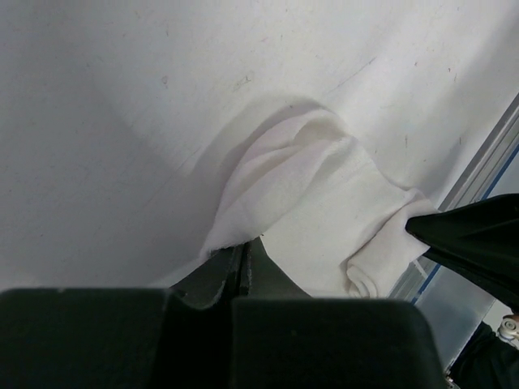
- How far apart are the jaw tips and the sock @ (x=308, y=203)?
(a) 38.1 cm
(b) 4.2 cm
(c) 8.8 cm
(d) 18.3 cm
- (b)
